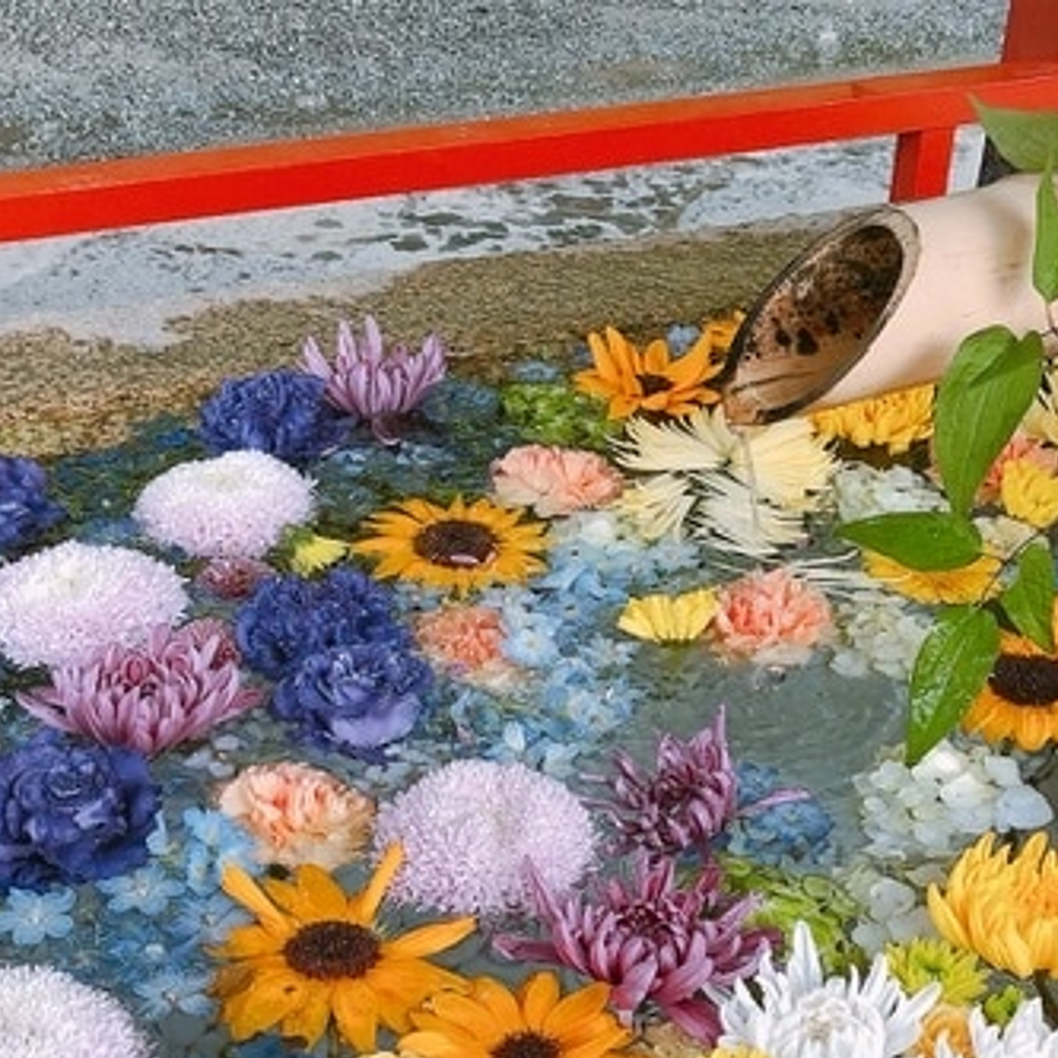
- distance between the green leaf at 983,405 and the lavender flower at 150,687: 37 centimeters
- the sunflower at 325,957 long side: 9 centimeters
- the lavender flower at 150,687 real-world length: 9 centimeters
